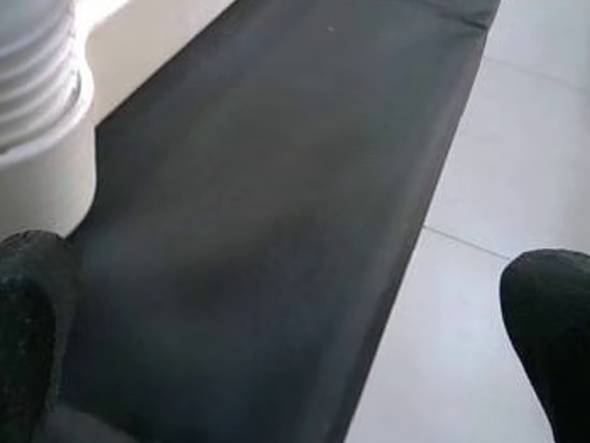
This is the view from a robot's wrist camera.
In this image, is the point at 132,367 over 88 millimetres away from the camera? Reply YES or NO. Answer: YES
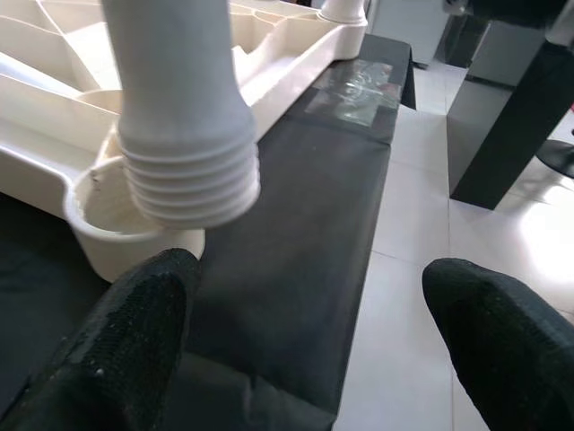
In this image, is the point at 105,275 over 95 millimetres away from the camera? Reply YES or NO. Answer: YES
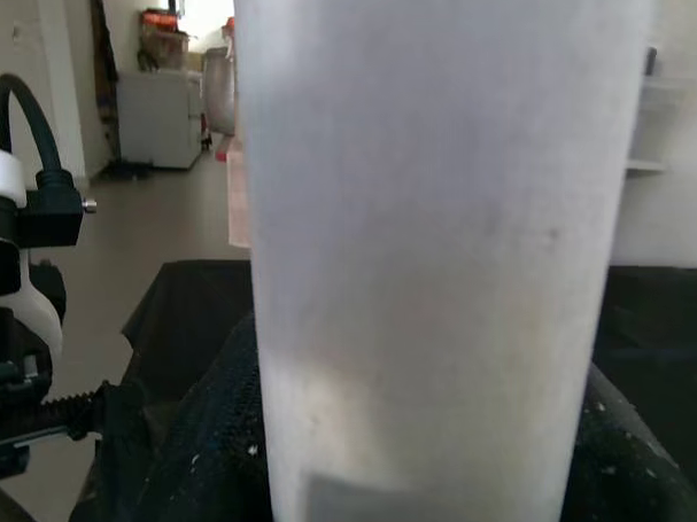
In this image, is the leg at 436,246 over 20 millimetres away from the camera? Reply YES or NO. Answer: YES
